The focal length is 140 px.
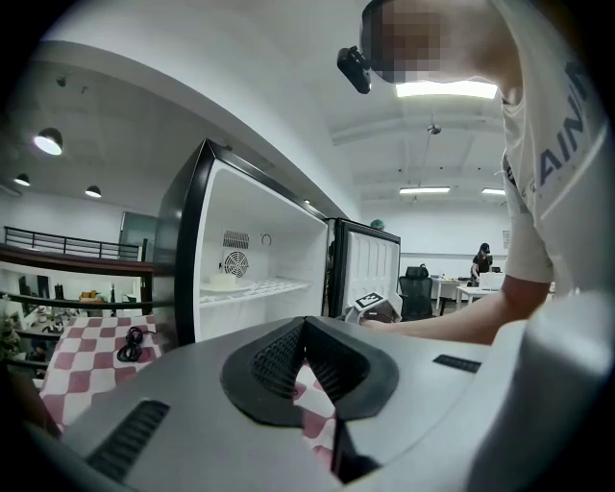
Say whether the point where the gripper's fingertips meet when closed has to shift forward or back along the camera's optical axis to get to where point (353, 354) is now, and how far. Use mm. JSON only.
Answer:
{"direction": "back", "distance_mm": 52}

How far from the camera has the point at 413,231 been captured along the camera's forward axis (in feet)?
12.208

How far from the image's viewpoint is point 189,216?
0.442ft

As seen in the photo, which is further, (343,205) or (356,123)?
(343,205)

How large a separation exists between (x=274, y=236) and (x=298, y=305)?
266 mm

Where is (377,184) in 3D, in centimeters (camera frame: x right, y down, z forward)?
(206.5, -175.2, 369.5)

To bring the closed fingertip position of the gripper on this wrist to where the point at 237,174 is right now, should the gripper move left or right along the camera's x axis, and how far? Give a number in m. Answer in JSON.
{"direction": "left", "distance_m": 0.102}

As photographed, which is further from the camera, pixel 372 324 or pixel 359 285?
pixel 359 285

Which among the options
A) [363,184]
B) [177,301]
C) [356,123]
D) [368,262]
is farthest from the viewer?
[363,184]

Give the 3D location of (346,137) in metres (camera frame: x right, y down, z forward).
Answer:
(0.821, -2.127, 2.395)

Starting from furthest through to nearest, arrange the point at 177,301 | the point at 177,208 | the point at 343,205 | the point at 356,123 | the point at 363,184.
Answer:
the point at 363,184
the point at 343,205
the point at 356,123
the point at 177,208
the point at 177,301

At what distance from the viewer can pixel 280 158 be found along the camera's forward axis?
144.4 centimetres

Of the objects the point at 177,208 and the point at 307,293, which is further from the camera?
the point at 307,293

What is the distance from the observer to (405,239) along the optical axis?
382.9 cm

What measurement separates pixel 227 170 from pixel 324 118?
299.0 centimetres

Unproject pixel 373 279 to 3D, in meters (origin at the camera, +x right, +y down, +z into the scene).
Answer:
(0.275, 0.131, 0.542)

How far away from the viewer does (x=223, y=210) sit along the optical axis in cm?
31.4

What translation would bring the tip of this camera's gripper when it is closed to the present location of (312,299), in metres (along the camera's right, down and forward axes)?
(0.020, 0.122, 0.356)

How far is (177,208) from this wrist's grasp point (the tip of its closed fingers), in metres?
0.197

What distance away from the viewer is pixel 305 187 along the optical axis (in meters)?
2.121

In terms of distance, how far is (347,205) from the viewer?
3375 mm

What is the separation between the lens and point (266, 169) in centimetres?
323.6

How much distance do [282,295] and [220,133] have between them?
2902 millimetres

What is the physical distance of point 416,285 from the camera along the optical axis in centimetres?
173.1

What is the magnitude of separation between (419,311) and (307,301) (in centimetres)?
201.4

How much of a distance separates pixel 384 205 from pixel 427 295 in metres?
3.435

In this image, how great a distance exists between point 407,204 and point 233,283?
5100 mm
